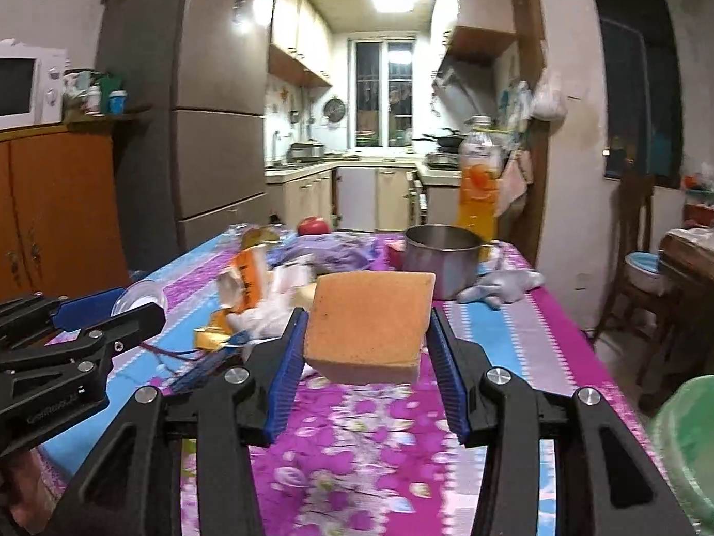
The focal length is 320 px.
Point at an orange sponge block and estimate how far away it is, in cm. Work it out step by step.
Location: (369, 318)
Edges: (307, 325), (426, 330)
Apparent size = √((426 - 307)² + (330 - 325)²) = 119 px
Actual size ≈ 4.2 cm
Depth = focal length × actual size / apparent size = 320 × 4.2 / 119 = 11.3 cm
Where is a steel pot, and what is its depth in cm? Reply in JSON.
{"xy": [440, 250], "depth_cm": 46.8}
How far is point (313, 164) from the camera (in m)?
3.027
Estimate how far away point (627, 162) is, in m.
1.311
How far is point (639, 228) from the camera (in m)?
1.267
